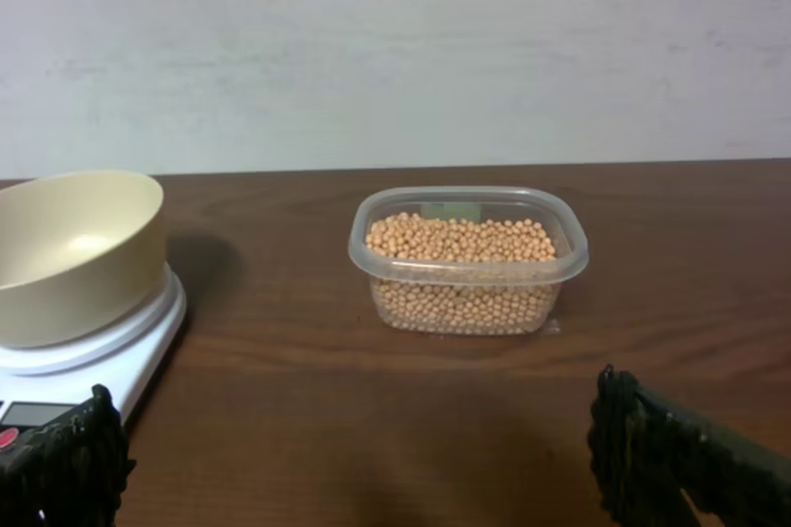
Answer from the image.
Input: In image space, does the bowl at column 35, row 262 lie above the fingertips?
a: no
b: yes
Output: b
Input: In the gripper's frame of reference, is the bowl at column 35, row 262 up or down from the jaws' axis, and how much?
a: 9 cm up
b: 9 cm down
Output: b
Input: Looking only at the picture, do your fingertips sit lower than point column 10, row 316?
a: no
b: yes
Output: b
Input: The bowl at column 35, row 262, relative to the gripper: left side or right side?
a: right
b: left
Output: b
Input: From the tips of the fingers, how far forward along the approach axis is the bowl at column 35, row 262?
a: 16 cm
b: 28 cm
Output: b
